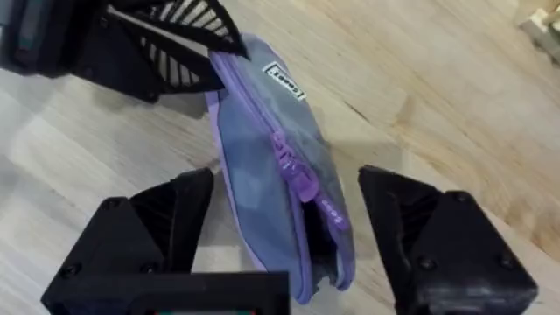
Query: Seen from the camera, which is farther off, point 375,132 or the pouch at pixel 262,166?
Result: Point 375,132.
